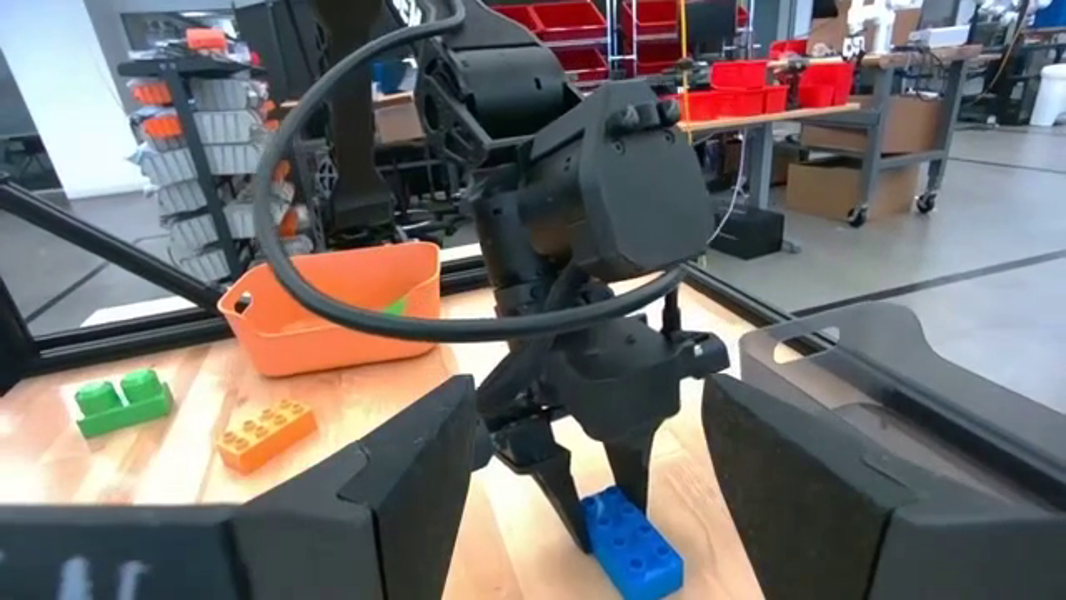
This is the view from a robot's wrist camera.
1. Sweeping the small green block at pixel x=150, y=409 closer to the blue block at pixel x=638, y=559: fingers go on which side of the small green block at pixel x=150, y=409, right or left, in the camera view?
Left
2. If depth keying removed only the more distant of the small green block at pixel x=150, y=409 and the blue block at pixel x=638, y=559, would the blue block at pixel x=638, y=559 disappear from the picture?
No
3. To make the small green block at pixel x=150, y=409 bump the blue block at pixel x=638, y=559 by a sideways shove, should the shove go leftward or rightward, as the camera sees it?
Rightward
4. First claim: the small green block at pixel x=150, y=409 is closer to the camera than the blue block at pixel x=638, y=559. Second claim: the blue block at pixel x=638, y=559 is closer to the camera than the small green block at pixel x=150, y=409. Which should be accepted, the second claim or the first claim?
The second claim
